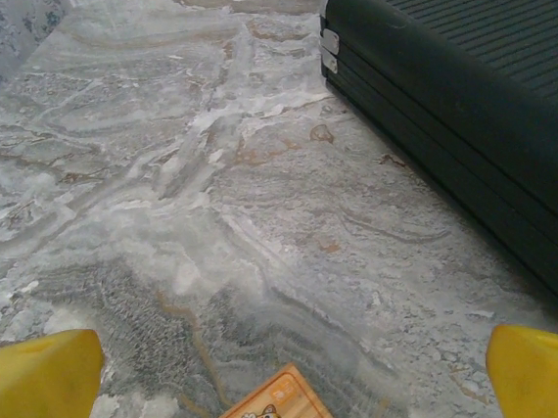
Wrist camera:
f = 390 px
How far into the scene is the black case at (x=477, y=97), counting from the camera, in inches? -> 5.2 inches.
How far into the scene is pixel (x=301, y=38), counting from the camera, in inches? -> 11.1 inches.
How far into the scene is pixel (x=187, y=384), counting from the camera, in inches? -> 5.7 inches.
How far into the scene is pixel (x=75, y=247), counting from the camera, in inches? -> 7.4 inches.
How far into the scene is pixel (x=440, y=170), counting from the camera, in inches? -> 6.4 inches.
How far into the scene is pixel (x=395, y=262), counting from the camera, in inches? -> 6.6 inches.
